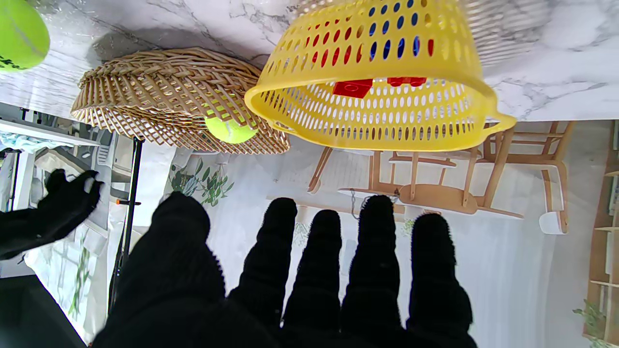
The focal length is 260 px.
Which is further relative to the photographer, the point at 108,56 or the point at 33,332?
the point at 33,332

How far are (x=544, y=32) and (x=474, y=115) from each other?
6.4cm

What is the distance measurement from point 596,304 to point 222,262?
3.017 feet

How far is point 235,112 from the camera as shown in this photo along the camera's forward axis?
0.260 meters

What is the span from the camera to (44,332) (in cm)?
305.8

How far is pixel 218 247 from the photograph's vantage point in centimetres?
87.9

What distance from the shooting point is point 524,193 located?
0.588 metres

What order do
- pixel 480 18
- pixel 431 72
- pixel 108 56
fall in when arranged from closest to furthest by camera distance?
pixel 431 72, pixel 480 18, pixel 108 56

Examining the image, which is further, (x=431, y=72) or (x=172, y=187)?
(x=172, y=187)

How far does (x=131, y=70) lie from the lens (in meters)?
0.253

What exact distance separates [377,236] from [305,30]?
0.452ft

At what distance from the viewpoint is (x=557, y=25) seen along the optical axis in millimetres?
166

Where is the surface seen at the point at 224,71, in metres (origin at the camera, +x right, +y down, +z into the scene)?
(-0.078, -0.111, 0.258)

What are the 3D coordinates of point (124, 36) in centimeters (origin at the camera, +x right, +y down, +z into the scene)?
(-17.8, -14.8, 25.9)

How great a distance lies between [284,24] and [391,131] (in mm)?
143

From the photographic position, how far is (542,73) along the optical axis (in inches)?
8.64

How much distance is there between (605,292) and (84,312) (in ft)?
7.946

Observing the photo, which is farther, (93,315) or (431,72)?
(93,315)

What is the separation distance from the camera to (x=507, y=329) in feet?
1.849

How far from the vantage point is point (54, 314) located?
9.897ft

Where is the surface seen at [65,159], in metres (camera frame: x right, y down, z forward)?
(-1.920, -0.207, 2.103)

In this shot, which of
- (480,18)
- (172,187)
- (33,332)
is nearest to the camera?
(480,18)

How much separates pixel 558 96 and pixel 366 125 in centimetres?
18.3
